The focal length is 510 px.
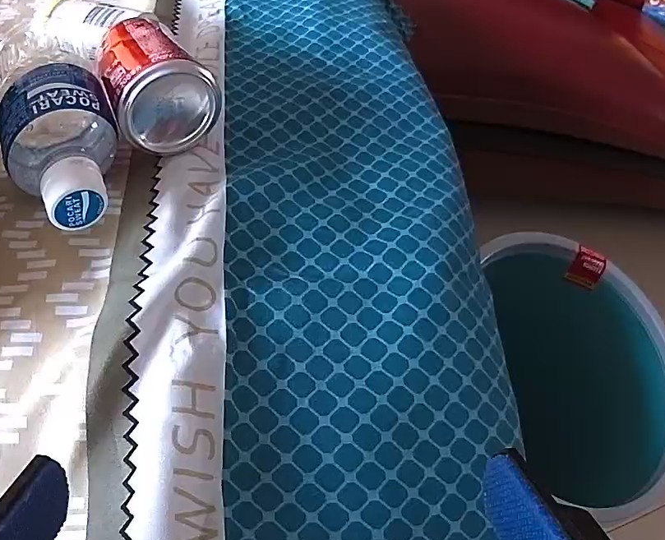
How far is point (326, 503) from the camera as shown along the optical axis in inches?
7.22

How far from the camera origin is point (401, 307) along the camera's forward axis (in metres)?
0.24

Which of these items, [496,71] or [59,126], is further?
[496,71]

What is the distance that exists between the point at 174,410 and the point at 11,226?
144 mm

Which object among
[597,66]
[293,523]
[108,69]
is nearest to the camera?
[293,523]

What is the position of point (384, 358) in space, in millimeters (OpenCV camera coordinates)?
(24, 39, 224)

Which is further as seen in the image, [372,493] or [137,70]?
[137,70]

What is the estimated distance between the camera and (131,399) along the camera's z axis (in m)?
0.19

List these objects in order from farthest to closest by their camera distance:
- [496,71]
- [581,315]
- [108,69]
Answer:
1. [496,71]
2. [581,315]
3. [108,69]

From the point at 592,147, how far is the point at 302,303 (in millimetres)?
805

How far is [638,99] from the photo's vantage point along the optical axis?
0.77 m

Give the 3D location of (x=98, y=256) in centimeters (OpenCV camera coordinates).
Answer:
(-11.5, -0.9, 23.1)

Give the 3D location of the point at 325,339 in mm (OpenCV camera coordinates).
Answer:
(-3, 31, 227)

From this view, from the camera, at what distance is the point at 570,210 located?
3.647 feet

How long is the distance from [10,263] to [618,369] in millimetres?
478

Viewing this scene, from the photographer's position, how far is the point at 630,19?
103.1 centimetres

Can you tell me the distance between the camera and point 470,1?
28.48 inches

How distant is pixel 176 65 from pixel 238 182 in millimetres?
70

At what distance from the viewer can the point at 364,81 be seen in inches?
13.48

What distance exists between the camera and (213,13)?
1.247 feet

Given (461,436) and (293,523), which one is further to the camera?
(461,436)

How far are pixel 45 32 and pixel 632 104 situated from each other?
0.89 meters

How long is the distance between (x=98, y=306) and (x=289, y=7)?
306 millimetres
